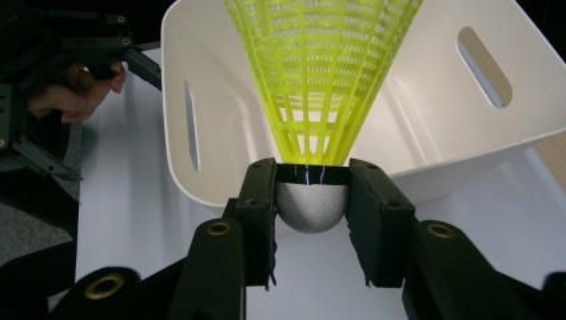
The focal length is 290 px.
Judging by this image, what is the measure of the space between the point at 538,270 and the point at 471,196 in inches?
3.31

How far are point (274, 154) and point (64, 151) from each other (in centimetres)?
22.1

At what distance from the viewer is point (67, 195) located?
1.416 ft

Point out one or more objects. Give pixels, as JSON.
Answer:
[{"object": "yellow mesh-skirted shuttlecock", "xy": [321, 86]}]

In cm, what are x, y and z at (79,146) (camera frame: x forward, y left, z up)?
(37.5, 26.5, 1.8)

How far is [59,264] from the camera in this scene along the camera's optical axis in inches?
18.16

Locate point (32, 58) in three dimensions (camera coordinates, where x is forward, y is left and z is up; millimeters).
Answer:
(212, 183, 75)

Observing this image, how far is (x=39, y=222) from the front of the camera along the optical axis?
1.009 m

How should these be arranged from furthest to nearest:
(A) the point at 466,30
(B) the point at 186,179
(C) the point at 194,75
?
1. (A) the point at 466,30
2. (C) the point at 194,75
3. (B) the point at 186,179

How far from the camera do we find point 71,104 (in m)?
0.253

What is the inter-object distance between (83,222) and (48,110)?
119 mm

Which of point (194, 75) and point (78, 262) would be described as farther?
point (78, 262)

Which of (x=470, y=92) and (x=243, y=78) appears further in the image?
(x=243, y=78)

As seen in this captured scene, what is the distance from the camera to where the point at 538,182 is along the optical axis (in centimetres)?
30.7

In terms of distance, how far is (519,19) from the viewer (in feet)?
0.690

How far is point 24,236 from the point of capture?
3.243ft

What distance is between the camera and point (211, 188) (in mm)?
232

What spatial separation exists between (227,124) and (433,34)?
0.236 meters
